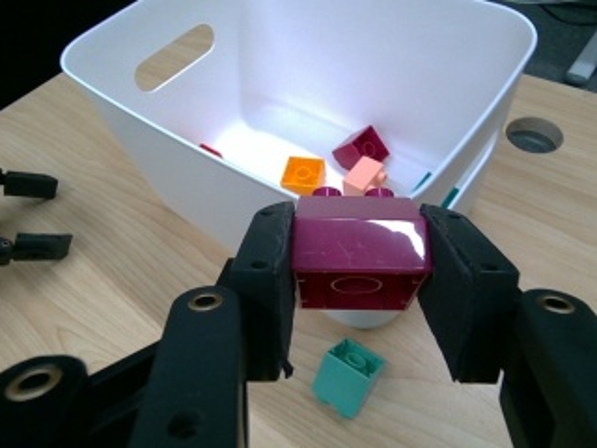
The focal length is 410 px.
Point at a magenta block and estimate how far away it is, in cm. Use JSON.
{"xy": [360, 256], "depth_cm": 9.6}
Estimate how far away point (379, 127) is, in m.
0.366
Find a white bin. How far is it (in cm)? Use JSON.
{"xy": [318, 70], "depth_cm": 36.5}
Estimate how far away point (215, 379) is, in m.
0.055
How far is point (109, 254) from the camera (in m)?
0.347
